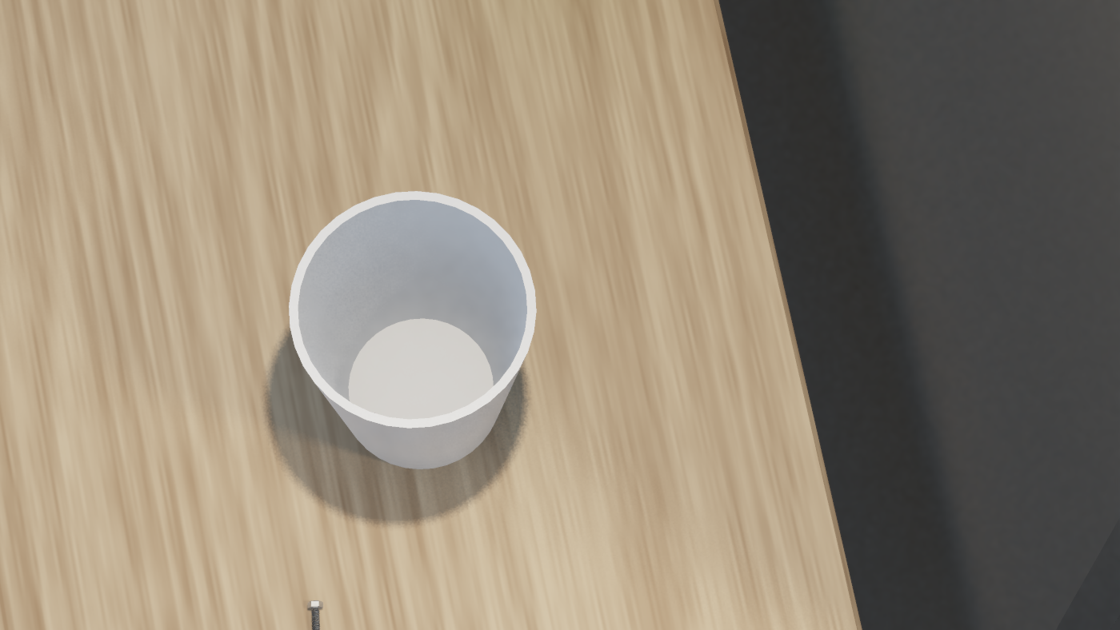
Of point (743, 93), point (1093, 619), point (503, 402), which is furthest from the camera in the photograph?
point (743, 93)

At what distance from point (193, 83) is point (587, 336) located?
0.173m

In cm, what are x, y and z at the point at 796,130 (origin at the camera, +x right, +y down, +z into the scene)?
(9.6, -7.5, 167.1)

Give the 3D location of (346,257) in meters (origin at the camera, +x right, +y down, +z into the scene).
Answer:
(-0.072, -0.020, 1.391)

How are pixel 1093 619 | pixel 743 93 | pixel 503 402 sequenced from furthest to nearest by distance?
pixel 743 93, pixel 503 402, pixel 1093 619

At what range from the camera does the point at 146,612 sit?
1435 mm

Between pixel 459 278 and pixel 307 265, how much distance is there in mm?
75

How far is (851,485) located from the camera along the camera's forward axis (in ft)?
5.624

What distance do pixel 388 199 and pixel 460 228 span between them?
2.8cm

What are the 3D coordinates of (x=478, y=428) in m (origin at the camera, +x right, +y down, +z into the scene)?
(-0.028, 0.039, 1.400)

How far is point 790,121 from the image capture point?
1.685 m

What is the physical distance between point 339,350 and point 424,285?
0.038m

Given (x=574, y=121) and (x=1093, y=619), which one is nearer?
(x=1093, y=619)

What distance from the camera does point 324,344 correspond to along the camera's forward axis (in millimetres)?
1407

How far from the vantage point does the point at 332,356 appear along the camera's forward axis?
1422mm

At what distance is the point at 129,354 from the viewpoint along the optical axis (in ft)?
4.795

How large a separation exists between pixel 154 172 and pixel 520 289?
17.8 centimetres

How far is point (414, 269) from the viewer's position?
1423 millimetres

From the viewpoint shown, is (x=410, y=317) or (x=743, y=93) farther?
(x=743, y=93)

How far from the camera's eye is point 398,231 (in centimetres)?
139.2

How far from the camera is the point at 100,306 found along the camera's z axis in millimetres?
1467

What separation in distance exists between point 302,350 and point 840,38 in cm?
26.0

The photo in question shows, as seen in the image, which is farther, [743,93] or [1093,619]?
[743,93]
